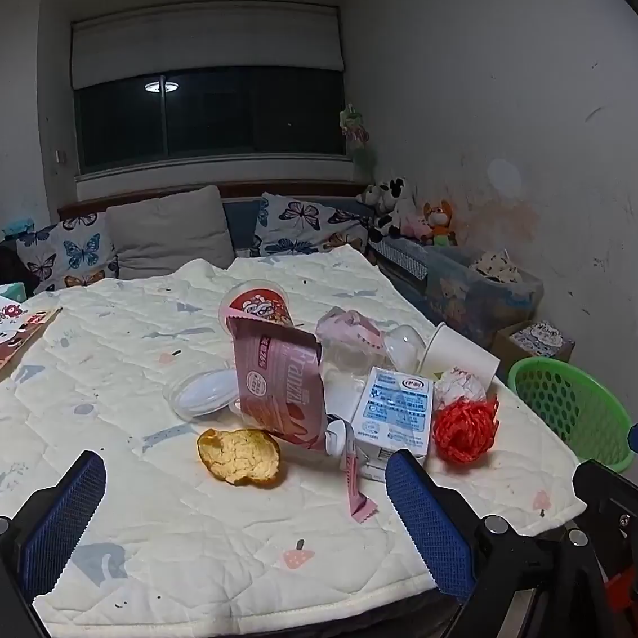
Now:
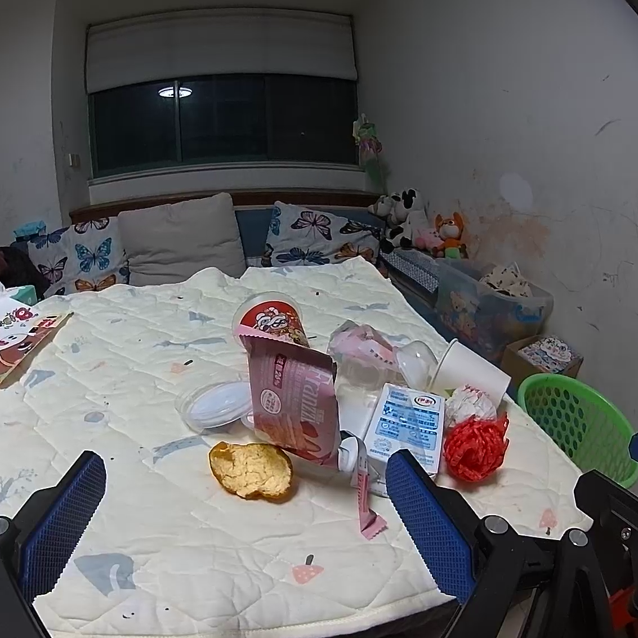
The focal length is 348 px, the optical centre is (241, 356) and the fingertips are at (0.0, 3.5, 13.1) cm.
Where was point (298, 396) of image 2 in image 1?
[283, 376]
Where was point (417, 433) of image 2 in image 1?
[406, 416]
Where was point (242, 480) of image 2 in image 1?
[231, 466]
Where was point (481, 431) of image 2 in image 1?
[470, 412]
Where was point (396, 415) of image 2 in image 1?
[384, 398]
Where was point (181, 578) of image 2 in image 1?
[171, 566]
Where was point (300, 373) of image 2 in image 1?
[285, 352]
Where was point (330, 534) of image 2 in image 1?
[320, 518]
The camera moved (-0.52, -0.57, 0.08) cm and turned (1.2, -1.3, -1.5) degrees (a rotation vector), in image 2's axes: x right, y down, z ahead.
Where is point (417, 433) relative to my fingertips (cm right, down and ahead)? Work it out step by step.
Same point in image 1: (406, 416)
Lens distortion: too large to triangulate
Estimated depth: about 25.1 cm
Right of the camera: about 14.3 cm
Down from the camera: about 6.2 cm
From the fingertips = (right, down, depth) - fingertips = (14.3, 6.2, 25.1) - (0.0, 3.5, 13.1) = (14.3, 2.7, 12.0) cm
Between the fingers? no
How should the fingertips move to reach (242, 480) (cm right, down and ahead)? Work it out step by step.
Same point in image 1: (231, 466)
Lens distortion: small
With the camera's turn undone = (231, 466) rotated by (-1.2, 1.3, 1.5) degrees = (236, 474)
Shift in x = 236 - 242 = -6 px, too small to triangulate
Estimated depth: about 26.5 cm
Right of the camera: about 0.1 cm
Down from the camera: about 9.9 cm
From the fingertips = (right, down, depth) - fingertips = (0.1, 9.9, 26.5) - (0.0, 3.5, 13.1) = (0.1, 6.4, 13.4) cm
Between the fingers? no
